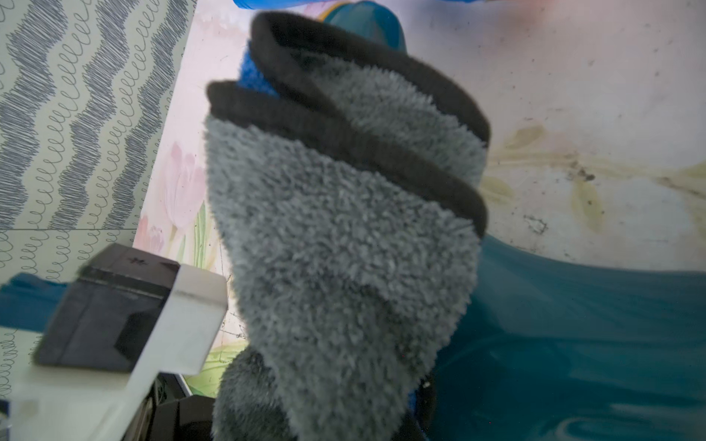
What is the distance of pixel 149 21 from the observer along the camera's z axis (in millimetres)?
320

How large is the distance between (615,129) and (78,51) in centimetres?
50.2

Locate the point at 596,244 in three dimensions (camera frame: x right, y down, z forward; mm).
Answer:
(120, 11, 125)

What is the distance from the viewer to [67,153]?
31.8 cm

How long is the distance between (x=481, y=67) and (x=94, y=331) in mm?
211

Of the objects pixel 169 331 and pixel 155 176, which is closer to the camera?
pixel 169 331

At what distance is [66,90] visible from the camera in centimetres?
29.2

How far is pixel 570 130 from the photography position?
131 millimetres

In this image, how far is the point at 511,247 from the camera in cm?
14.0

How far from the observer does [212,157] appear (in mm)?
56

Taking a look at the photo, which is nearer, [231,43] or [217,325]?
[217,325]

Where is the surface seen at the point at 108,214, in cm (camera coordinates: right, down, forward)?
(-38.5, -0.9, 38.4)

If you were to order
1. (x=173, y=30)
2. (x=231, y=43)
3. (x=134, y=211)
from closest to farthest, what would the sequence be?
(x=231, y=43) < (x=173, y=30) < (x=134, y=211)

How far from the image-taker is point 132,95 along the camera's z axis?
34.2 cm

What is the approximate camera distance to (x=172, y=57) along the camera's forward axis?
0.35 meters

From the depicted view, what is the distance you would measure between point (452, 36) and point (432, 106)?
0.14 meters

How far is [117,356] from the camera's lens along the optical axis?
0.256 feet

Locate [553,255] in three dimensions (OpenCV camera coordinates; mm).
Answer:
(104, 17, 133)

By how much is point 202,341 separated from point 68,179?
1.369ft

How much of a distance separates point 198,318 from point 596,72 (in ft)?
0.69

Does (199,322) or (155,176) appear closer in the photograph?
(199,322)

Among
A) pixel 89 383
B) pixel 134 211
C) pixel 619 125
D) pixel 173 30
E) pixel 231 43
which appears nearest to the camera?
pixel 89 383
